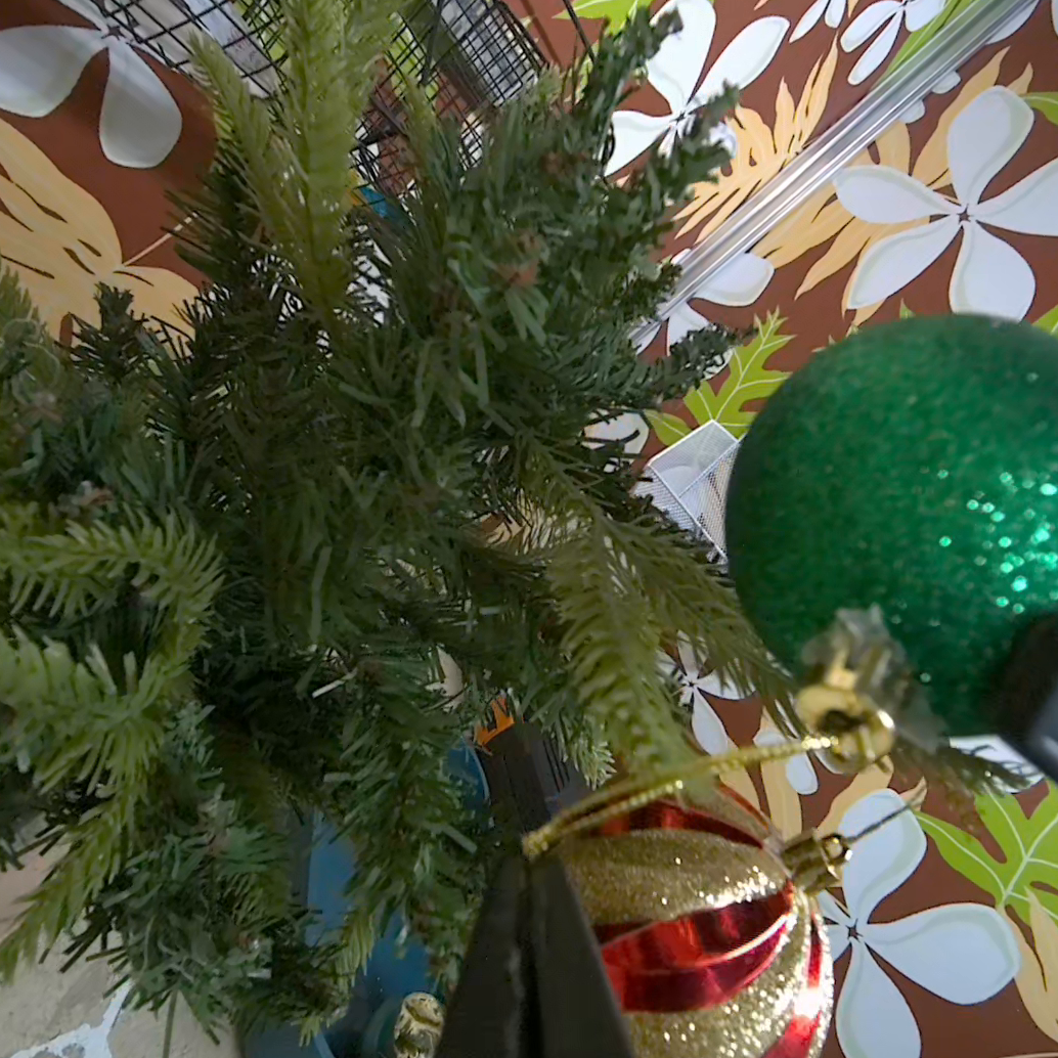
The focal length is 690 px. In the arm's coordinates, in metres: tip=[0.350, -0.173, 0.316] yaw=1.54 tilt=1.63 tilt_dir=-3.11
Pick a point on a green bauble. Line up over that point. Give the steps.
Green bauble: pixel (957, 482)
Going straight down, the gripper lands at: (528, 900)
Error right in the picture ≈ -0.009 m, after correcting for the viewing angle (in raw pixels, the point is right of the landing spot)
Error up in the picture ≈ 0.007 m
Picture right, in the arm's axes = (cos(yaw), sin(yaw)) = (cos(1.54), sin(1.54)) = (0.031, 1.000)
Picture up, in the arm's axes = (-sin(yaw), cos(yaw)) = (-1.000, 0.031)
Move = error right × picture right + error up × picture up = -0.009 × (0.031, 1.000) + 0.007 × (-1.000, 0.031) = (-0.007, -0.009) m
Goal = tip + move = (0.350, -0.173) + (-0.007, -0.009) = (0.343, -0.182) m
Length of the move = √((-0.007)² + (-0.009)²) = 0.011 m
Lined up before moving (within 0.02 m)? 0.011 < 0.02, so yes
